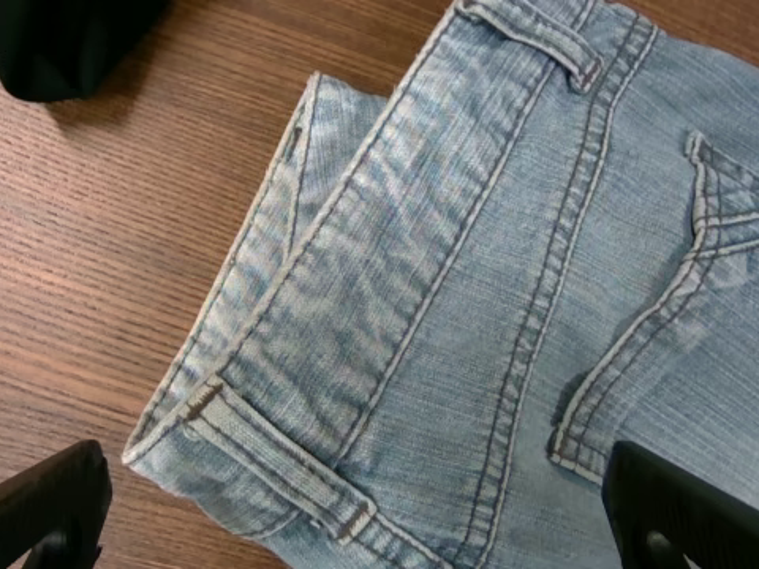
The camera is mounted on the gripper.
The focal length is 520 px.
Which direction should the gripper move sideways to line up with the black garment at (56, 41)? Left
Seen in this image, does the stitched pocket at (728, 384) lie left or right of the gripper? Right
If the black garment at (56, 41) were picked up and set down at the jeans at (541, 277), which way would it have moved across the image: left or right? Right
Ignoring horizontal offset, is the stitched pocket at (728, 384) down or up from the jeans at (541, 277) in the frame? Down
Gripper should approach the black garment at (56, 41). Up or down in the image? Up
